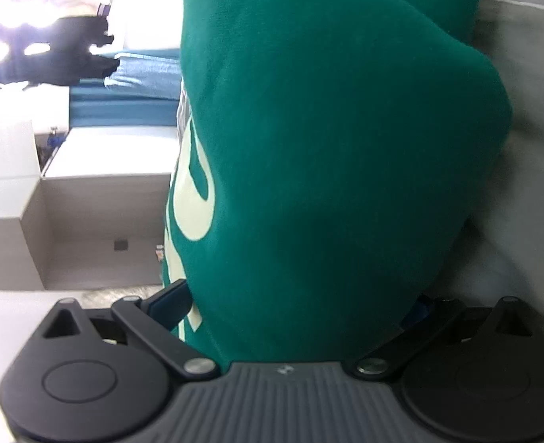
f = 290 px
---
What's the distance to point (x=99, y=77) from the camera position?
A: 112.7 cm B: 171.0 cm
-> A
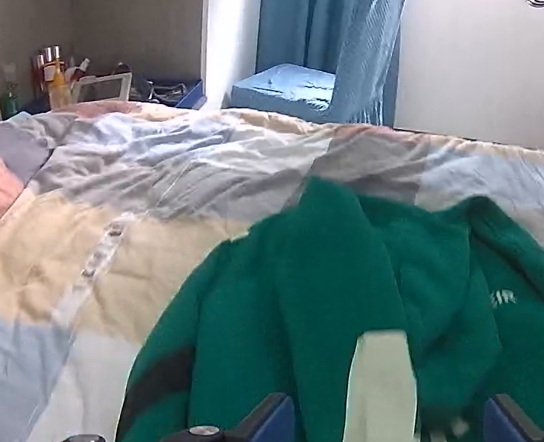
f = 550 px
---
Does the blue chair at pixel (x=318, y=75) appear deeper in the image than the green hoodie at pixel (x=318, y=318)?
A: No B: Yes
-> B
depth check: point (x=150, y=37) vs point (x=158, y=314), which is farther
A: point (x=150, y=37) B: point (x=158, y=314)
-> A
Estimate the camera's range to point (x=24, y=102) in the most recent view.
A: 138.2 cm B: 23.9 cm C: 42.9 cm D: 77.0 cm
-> A
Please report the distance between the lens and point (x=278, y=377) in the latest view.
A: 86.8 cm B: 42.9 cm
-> B
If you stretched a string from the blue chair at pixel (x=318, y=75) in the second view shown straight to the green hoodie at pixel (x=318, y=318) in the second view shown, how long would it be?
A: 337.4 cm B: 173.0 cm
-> B
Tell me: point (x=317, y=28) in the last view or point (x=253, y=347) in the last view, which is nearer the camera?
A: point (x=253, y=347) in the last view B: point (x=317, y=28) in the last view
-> A
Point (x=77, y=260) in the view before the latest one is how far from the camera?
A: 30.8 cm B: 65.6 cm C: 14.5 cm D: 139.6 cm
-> D
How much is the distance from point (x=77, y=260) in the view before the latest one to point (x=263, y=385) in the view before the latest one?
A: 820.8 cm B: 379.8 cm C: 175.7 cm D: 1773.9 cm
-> C
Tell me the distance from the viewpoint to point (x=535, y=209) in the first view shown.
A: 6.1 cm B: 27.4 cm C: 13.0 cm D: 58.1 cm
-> A
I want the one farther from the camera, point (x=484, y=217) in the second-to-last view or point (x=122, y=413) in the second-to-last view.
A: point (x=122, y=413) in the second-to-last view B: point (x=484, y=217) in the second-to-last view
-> B
